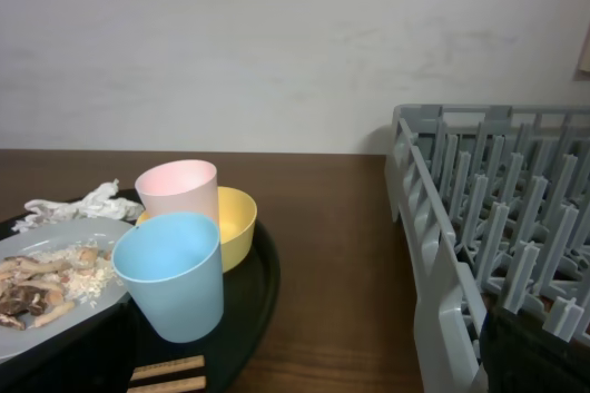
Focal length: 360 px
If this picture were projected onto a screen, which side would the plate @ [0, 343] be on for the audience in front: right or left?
left

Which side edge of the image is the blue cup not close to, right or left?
right

